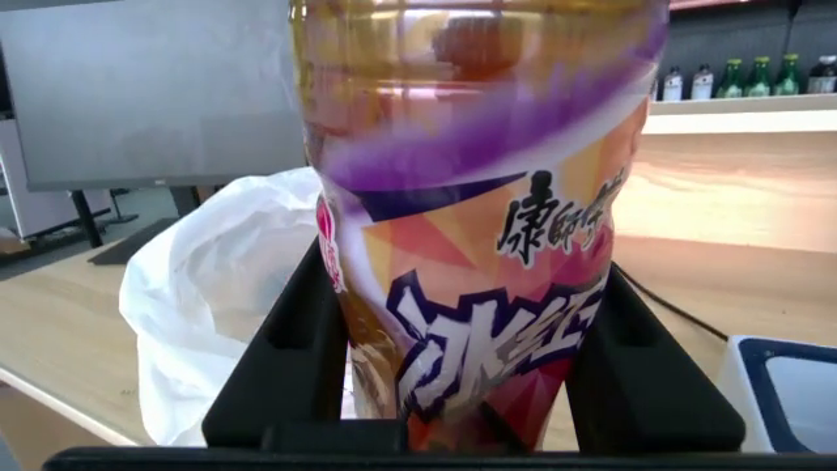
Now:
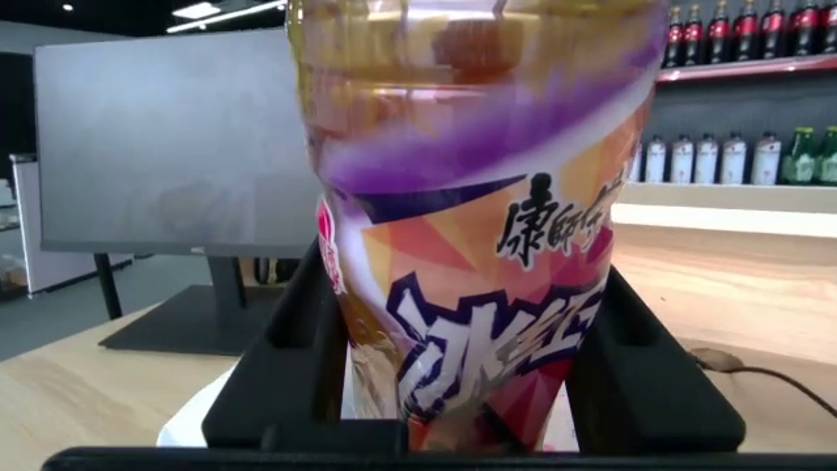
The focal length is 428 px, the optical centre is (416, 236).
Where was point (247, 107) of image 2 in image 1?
[187, 61]
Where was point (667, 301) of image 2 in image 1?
hidden
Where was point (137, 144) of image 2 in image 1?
[98, 97]
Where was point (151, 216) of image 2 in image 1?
[117, 157]
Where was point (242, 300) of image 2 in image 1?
hidden
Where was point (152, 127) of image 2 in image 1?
[109, 81]
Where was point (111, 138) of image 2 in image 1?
[75, 92]
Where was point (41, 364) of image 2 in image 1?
[44, 277]
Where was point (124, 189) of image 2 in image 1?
[92, 135]
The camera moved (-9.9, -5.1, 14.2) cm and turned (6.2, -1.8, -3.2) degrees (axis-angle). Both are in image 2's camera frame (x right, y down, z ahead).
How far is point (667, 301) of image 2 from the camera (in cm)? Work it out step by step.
Match in image 1: hidden, so can't triangulate
Estimated depth ≈ 47.9 cm
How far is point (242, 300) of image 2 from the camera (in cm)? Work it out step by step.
Match in image 1: hidden, so can't triangulate
Estimated depth ≈ 59.4 cm
